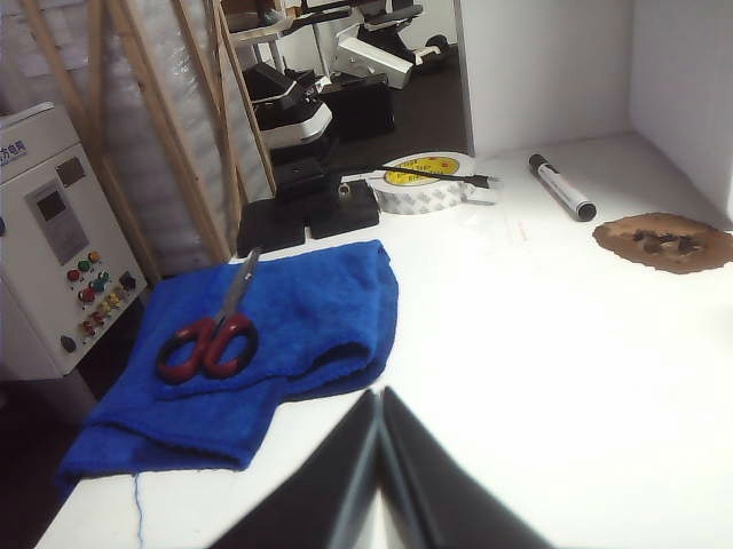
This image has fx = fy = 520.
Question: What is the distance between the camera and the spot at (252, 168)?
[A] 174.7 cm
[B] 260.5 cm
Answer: B

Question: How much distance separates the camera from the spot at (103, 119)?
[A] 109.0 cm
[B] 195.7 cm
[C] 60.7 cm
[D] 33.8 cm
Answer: B

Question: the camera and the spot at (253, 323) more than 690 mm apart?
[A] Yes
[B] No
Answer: B

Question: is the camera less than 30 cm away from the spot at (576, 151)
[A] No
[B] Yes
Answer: A

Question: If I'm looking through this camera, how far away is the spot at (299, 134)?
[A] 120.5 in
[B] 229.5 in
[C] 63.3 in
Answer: A

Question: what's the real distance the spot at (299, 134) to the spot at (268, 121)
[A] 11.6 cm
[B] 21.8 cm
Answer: B

